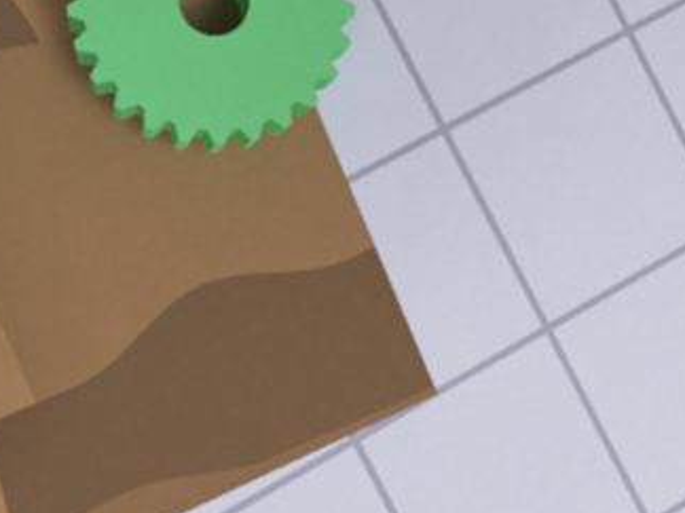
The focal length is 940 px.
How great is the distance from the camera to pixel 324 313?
0.208 metres

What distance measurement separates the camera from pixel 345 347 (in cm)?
20.9

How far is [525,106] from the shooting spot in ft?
0.725

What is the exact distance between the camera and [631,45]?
0.228 meters

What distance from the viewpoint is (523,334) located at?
8.67 inches

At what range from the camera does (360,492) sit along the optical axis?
0.210 m

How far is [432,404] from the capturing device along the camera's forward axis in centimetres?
21.5

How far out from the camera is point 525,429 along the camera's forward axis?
22.0cm
